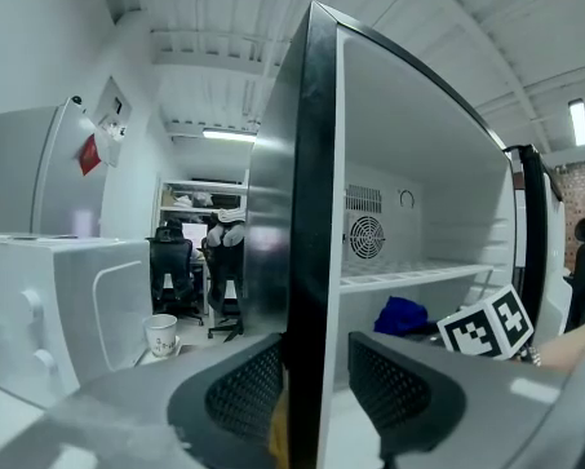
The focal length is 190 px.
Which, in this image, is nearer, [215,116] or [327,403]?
[327,403]

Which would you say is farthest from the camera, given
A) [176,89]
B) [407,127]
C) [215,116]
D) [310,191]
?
[215,116]

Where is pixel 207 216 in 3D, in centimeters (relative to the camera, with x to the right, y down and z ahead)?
(-147.8, -31.1, 327.7)

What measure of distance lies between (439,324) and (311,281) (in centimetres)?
19.3

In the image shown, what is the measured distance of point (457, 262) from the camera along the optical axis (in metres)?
0.314

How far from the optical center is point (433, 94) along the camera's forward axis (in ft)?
0.477

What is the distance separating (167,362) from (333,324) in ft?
0.290

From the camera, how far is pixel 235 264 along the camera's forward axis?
159.7 centimetres

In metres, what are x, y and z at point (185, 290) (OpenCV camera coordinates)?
(-1.213, 0.617, 2.041)

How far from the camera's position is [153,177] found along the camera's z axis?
2.628 metres

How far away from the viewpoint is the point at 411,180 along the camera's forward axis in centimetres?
38.7

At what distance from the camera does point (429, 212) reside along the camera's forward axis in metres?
0.386

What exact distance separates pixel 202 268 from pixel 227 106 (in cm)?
234.4

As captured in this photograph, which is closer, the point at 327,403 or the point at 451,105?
the point at 327,403

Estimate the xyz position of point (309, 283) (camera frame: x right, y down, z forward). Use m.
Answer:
(0.008, 0.025, 0.095)

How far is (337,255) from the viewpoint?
4.37 inches

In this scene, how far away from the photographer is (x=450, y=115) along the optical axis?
0.547 feet

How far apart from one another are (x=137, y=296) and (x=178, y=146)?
3982mm

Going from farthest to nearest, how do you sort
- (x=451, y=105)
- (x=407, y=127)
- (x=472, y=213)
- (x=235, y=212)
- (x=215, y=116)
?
(x=215, y=116)
(x=235, y=212)
(x=472, y=213)
(x=407, y=127)
(x=451, y=105)

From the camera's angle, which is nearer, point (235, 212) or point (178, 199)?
point (235, 212)

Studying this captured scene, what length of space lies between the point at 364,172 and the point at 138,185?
9.286 feet

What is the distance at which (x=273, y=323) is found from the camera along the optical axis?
114mm

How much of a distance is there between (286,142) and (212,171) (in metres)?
4.094
